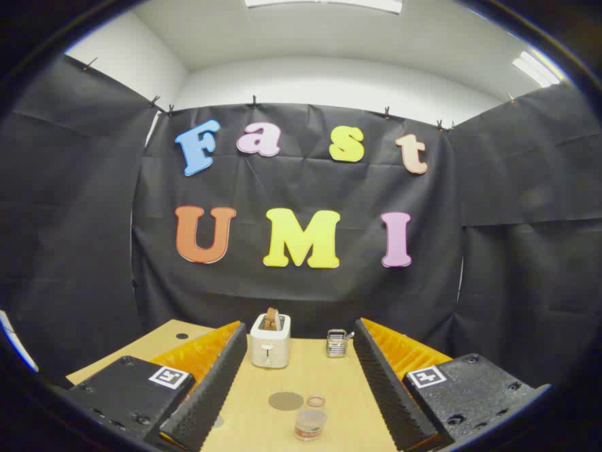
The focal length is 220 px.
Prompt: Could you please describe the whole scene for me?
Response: A two-fingered gripper with black and orange parts reaches over a pale wooden table that holds a white toaster, a small metallic item and a few small round objects. Behind the table, black cloth covers the walls, and large colourful letters on it spell "Fast UMI". The ceiling above is white with bright lights.

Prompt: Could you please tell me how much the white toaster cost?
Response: I'm sorry, but the toaster's price can't be determined from this photo.

Prompt: From the viewpoint of this shot, is the white toaster located at 269,342 under 30 centimetres away? Reply YES or NO.
Response: NO

